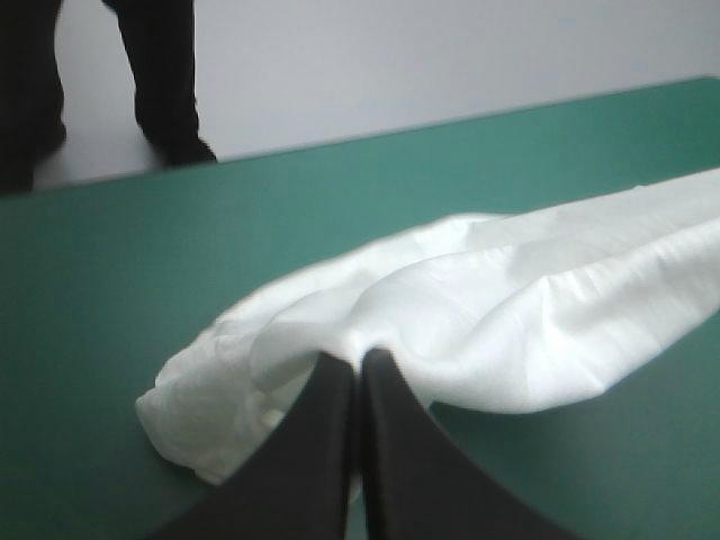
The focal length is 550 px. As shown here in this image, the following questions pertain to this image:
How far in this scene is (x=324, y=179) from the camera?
48.6 centimetres

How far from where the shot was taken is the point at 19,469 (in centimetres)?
32.7

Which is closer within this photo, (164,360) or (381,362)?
(381,362)

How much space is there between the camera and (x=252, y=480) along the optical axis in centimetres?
7.1

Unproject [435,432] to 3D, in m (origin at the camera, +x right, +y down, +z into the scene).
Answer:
(0.012, 0.029, 0.084)

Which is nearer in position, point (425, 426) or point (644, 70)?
point (425, 426)

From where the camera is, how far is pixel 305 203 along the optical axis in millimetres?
468

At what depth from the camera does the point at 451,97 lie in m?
1.68

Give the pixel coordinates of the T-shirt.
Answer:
[495, 316]

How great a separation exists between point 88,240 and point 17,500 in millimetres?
174

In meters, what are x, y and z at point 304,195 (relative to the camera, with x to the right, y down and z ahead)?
(-0.044, -0.040, 0.472)

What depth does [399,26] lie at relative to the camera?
1.80m

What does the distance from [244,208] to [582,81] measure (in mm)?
1711

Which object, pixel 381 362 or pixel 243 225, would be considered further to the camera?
pixel 243 225

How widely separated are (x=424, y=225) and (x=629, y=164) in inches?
9.87

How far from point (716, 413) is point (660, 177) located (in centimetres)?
24.4

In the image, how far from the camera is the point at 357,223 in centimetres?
46.9

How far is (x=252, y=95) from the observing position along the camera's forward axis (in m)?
1.51
